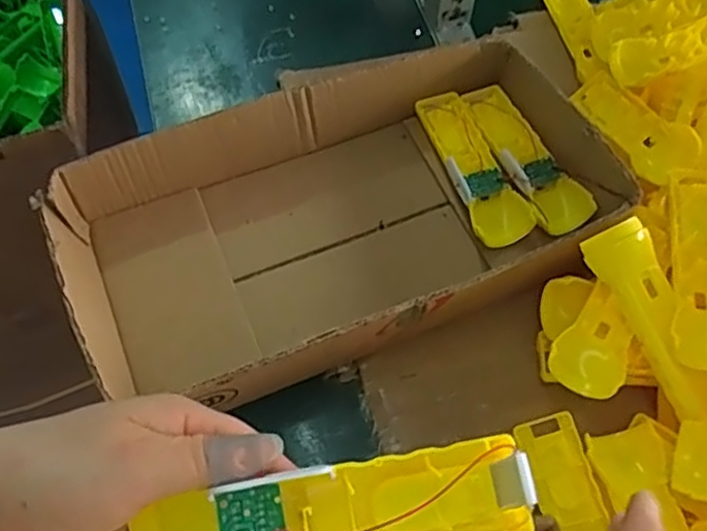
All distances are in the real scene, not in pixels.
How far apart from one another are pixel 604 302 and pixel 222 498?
0.356 m

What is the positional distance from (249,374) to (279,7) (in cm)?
46.3

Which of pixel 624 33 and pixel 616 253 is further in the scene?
pixel 624 33

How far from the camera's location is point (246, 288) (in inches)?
23.42

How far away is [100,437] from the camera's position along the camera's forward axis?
0.258 meters

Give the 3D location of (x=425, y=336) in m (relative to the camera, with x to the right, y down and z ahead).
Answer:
(0.059, 0.058, 0.565)

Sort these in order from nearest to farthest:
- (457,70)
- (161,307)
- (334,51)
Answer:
(161,307) → (457,70) → (334,51)

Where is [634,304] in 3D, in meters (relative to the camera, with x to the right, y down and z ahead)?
(0.205, 0.028, 0.506)

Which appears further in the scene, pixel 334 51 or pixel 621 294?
pixel 334 51

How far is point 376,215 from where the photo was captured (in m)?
0.620

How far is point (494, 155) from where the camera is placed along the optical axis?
0.626 metres

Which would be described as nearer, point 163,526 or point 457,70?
point 163,526

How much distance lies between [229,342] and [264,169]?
161mm

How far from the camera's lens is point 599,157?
1.929 ft

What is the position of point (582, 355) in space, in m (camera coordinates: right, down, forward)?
(0.166, 0.065, 0.502)

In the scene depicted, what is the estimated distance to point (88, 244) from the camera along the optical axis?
22.87 inches

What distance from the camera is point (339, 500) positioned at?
0.930 ft

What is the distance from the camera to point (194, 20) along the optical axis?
0.759 meters

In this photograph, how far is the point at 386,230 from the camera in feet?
2.035

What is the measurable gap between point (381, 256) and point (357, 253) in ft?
0.082

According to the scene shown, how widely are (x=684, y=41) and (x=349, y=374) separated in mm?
467

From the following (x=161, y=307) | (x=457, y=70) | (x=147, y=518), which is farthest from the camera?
(x=457, y=70)

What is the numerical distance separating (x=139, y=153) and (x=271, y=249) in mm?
135
